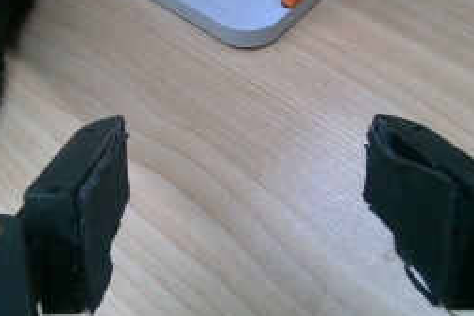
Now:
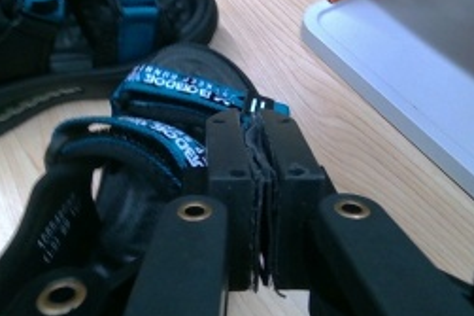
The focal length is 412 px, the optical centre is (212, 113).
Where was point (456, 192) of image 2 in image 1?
out of view
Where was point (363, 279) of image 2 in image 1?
on the gripper
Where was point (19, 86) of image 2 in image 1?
out of view
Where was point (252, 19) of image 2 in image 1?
out of view
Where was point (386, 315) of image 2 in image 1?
on the gripper
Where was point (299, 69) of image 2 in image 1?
out of view
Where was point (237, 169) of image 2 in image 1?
on the gripper
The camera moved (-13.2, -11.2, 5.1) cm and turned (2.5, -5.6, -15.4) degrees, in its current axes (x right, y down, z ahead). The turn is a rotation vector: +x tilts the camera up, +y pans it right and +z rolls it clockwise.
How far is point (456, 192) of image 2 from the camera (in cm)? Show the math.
In image 1: out of view, so can't triangulate
Depth ≈ 21.0 cm
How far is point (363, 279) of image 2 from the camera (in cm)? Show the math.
In image 1: it moves with the camera, so can't triangulate
Depth ≈ 5.5 cm
